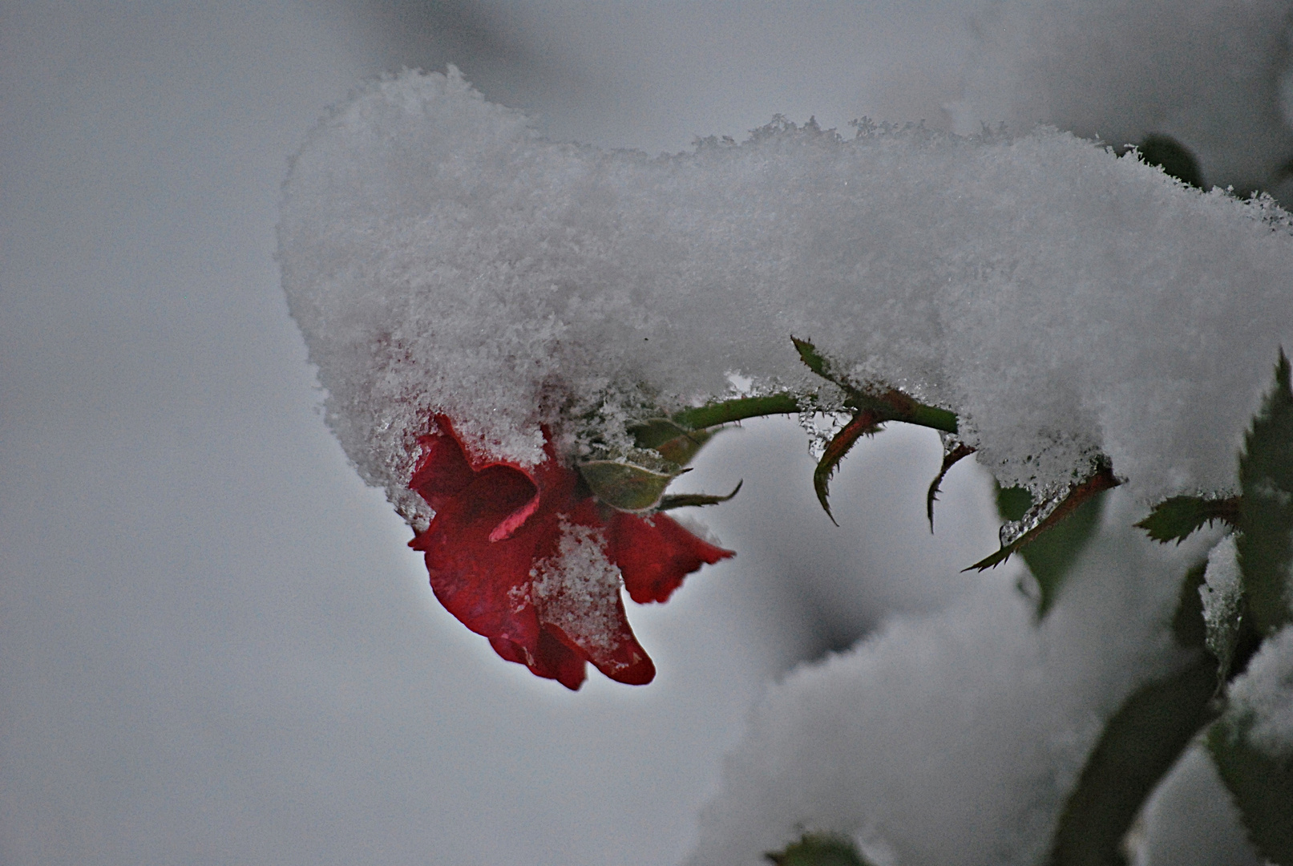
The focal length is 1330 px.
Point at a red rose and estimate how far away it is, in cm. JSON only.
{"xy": [546, 560], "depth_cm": 20.8}
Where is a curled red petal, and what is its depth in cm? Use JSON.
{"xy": [486, 561], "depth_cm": 20.0}
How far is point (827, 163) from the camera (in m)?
0.208
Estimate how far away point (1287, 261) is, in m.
0.195
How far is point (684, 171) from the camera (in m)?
0.216
